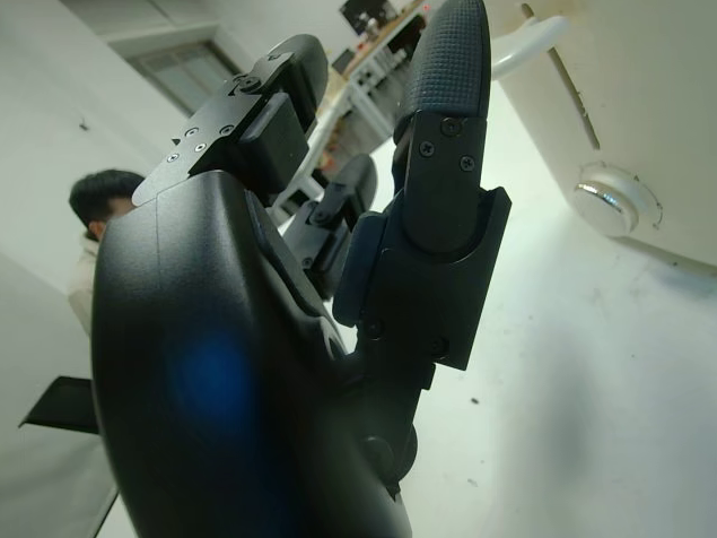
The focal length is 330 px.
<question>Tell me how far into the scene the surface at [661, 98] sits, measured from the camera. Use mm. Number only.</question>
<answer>97</answer>
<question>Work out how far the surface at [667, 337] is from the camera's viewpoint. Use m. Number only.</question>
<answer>0.140</answer>
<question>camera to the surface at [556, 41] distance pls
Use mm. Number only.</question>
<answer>104</answer>
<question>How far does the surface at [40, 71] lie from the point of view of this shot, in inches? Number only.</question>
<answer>62.4</answer>
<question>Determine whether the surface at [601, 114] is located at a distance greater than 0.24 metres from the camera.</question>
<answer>No.</answer>
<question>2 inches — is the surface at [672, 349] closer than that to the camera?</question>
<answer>No.</answer>
